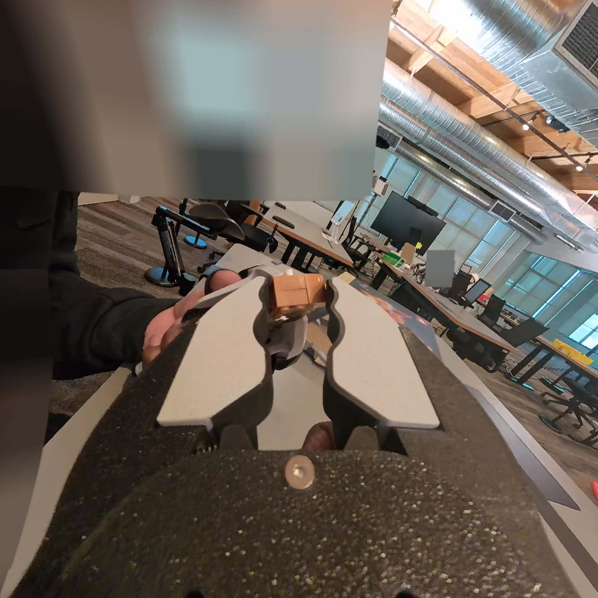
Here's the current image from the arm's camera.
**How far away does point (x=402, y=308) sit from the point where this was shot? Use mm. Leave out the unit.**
648

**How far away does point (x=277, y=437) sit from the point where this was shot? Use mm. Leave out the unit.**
258

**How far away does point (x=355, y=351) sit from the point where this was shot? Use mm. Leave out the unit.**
83

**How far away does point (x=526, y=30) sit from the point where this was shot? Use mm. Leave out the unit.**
1787

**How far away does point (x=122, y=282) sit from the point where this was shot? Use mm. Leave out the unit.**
1669

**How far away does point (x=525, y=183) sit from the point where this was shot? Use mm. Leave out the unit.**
4402

